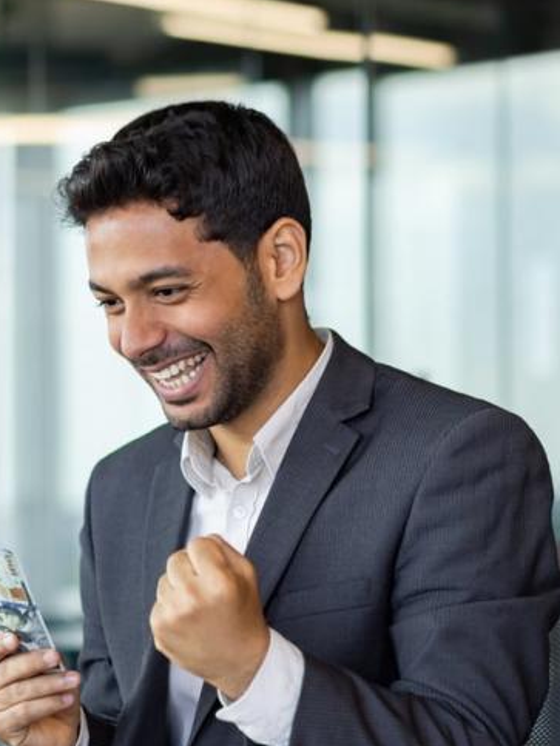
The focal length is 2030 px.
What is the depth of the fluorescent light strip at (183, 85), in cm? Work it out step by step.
Opposite edges: (134, 90), (246, 83)
Actual size ≈ 27.3 cm
Size in pixels = √((246 - 134)² + (90 - 83)²) = 112 px
Distance from the camera = focal length × actual size / size in pixels = 2030 × 27.3 / 112 = 494.8 cm
